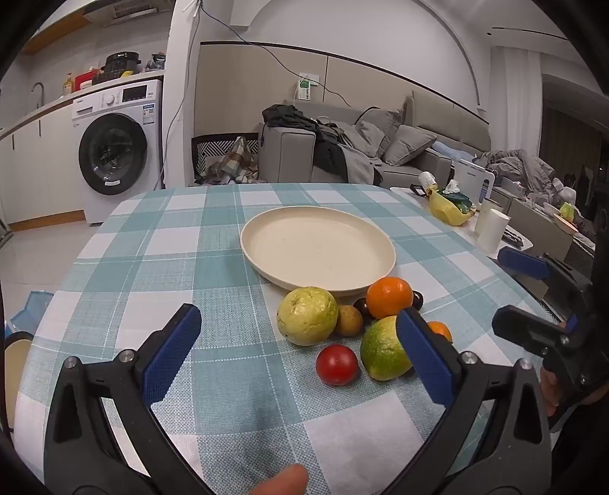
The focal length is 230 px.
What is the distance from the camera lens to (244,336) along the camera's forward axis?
0.607ft

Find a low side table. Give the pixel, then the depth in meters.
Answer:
(419, 198), 0.891 meters

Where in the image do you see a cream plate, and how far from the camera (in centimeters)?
(318, 251), 30.6 centimeters

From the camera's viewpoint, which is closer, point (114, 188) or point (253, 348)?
point (253, 348)

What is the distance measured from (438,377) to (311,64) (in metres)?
2.010

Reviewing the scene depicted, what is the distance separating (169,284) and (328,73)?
6.438 ft

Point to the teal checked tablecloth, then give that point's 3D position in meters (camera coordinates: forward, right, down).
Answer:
[171,248], at (0.284, -0.170, 0.014)

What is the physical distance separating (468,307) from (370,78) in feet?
6.912

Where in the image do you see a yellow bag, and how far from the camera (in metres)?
(447, 208), 0.661 metres

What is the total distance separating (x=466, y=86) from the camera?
1.939 meters

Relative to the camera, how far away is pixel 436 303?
238mm

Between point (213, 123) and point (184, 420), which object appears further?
point (213, 123)

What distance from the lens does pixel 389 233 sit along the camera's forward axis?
38.3 cm

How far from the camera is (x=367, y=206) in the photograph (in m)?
0.479

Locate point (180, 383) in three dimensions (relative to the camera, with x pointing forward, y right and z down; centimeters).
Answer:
(13.5, -8.8, 11.0)

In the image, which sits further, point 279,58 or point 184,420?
point 279,58

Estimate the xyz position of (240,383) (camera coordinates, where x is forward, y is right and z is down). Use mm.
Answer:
(146, -42, 108)

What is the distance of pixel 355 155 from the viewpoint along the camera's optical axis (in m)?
1.231

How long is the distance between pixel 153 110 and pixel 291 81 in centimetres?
107.5

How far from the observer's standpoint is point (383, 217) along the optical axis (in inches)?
17.43

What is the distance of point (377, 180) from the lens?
131.6cm
